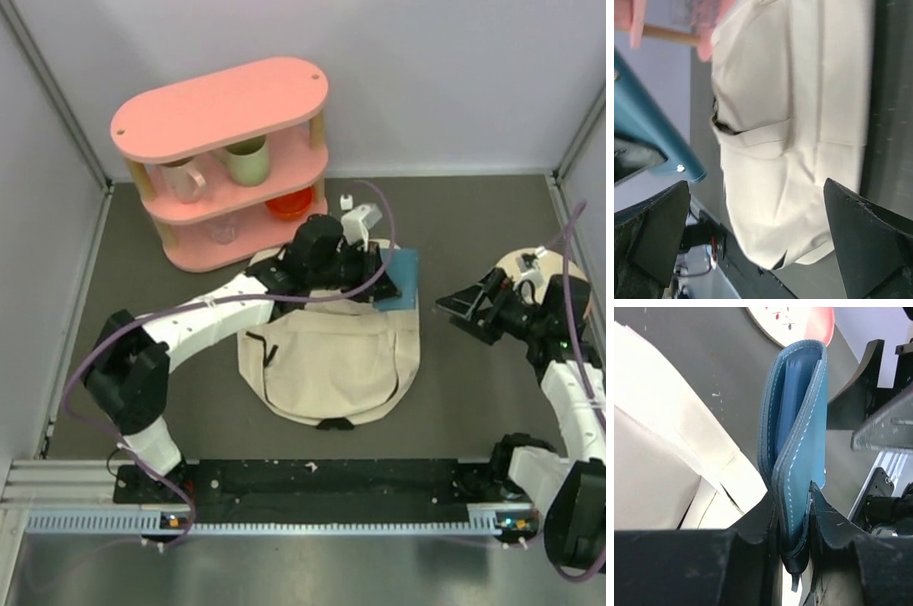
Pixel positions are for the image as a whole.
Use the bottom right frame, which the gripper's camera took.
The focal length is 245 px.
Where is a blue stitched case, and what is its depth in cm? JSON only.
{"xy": [794, 431], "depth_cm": 8.7}
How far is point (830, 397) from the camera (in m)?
0.469
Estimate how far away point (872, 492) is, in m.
0.503
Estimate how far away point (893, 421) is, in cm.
18.3
